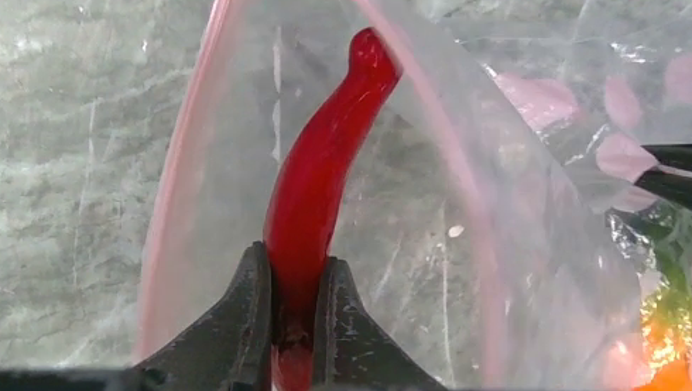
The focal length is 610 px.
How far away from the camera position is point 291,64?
0.236 m

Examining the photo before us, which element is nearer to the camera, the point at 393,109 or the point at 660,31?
the point at 393,109

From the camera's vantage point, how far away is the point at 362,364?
0.081 meters

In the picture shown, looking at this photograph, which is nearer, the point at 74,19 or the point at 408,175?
the point at 74,19

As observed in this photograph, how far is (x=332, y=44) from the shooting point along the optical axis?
9.66 inches

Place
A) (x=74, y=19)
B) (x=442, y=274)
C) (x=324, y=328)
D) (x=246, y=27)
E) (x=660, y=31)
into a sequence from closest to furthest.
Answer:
(x=324, y=328) < (x=74, y=19) < (x=246, y=27) < (x=442, y=274) < (x=660, y=31)

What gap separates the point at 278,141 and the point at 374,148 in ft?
0.137

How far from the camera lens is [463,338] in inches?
11.34

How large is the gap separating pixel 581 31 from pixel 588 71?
19mm

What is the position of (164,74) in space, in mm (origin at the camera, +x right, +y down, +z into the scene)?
(-64, -43, 214)

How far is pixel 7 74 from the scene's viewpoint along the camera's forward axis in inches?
7.62

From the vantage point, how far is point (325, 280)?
121 millimetres

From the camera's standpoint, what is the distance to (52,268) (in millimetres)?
208

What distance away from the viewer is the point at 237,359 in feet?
0.274

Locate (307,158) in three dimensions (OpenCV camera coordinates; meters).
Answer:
(-0.008, -0.008, 0.125)

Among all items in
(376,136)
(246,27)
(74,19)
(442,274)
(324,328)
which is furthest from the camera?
(442,274)

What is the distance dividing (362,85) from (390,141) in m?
0.138

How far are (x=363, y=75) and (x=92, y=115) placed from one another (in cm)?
12.6

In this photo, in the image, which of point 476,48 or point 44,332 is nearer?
point 44,332

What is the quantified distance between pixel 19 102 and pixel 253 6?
0.089 metres

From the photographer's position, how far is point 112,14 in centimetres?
20.4

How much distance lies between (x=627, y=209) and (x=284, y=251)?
18.8cm

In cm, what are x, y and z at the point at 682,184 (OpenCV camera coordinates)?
(12.8, -0.4, 23.2)
